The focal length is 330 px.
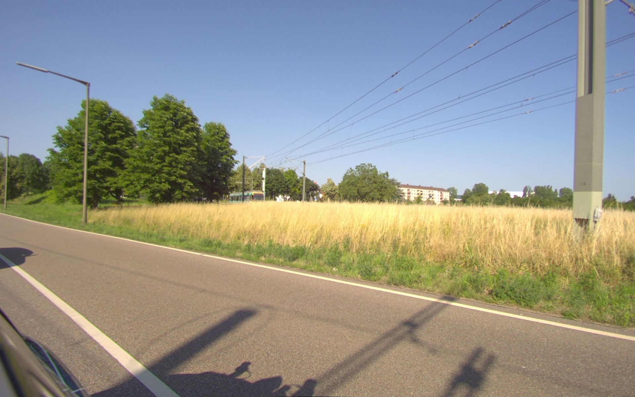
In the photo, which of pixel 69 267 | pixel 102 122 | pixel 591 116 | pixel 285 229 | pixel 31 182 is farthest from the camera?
pixel 31 182

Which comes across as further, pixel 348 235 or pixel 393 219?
pixel 393 219

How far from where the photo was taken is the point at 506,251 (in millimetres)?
6269

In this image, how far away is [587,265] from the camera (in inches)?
216

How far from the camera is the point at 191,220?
49.8 feet

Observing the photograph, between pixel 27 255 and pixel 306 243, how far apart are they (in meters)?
7.83

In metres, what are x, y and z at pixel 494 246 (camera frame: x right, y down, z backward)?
(3.63, 0.94, -6.57)

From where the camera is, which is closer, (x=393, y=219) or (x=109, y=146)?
(x=393, y=219)

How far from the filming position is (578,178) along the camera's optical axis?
22.6 feet

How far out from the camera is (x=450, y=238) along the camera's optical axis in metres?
7.82

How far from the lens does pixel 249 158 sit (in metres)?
44.5

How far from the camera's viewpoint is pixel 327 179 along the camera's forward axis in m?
61.1

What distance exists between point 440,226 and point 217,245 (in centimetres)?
641

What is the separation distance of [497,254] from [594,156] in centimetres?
277

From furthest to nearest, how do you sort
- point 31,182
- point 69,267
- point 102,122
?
1. point 31,182
2. point 102,122
3. point 69,267

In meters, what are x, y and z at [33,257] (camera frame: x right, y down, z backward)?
(-7.66, 1.60, -9.07)

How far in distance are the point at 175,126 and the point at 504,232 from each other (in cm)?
3265

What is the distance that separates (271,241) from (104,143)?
29.3 meters

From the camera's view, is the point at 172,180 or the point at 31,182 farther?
the point at 31,182

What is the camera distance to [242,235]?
1129cm

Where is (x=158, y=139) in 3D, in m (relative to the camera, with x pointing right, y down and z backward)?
(-13.59, -4.95, -29.04)

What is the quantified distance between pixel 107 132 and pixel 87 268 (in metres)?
29.9

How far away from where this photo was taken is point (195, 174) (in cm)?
3197
